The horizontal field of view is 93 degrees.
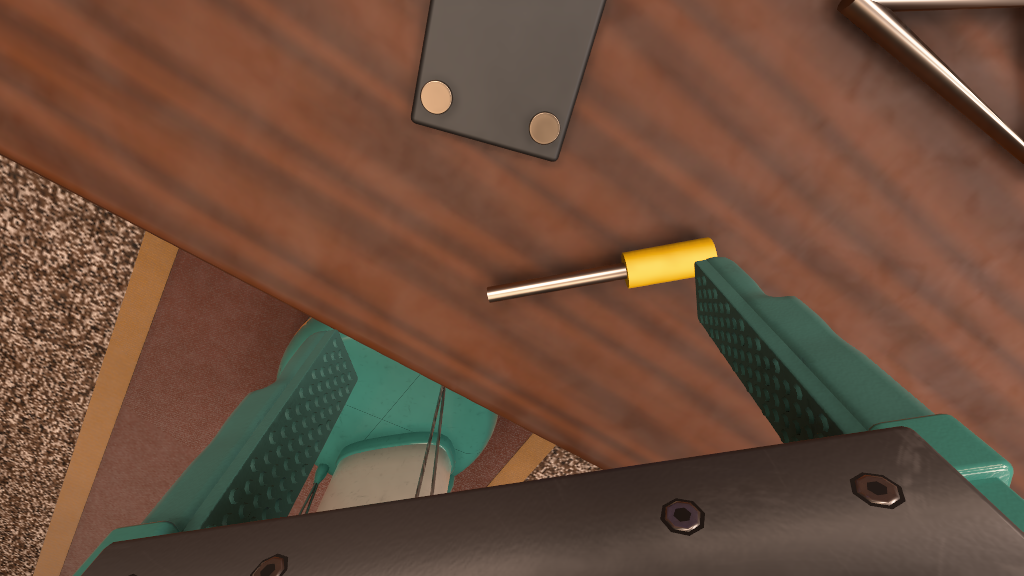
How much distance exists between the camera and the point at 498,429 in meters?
1.403

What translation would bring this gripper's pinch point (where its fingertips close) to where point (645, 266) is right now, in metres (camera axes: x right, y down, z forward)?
(0.090, -0.026, 0.179)

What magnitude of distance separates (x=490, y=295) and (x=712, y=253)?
0.510 feet

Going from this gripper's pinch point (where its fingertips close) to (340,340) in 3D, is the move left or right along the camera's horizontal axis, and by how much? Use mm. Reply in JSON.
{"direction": "left", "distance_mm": 56}

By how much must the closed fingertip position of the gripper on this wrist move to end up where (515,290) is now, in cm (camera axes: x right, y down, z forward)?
(0.1, -0.9, 19.6)

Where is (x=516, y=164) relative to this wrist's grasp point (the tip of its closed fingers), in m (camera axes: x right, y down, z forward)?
(0.002, -0.095, 0.176)

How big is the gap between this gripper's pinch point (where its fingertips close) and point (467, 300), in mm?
224

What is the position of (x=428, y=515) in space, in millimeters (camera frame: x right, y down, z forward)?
(-11, 29, 62)

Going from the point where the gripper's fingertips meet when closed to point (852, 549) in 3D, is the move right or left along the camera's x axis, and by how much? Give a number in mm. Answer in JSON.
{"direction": "right", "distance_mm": 32}

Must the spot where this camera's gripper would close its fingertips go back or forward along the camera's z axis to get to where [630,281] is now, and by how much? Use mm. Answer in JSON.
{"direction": "forward", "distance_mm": 183}

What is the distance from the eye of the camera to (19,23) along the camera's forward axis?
0.299 meters

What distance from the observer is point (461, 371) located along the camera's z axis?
1.317 ft

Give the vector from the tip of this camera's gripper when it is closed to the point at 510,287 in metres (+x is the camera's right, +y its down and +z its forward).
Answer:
(-0.002, -0.012, 0.197)

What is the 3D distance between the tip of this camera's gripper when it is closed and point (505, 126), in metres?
0.195

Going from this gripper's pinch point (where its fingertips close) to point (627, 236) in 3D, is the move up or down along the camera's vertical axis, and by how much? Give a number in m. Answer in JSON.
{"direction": "up", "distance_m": 0.048}

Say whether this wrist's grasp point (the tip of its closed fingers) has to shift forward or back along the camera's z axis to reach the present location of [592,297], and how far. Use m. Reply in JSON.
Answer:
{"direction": "forward", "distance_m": 0.217}

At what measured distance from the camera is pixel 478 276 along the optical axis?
36.4 cm

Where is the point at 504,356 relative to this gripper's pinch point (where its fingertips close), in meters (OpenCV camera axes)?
(-0.007, 0.045, 0.242)
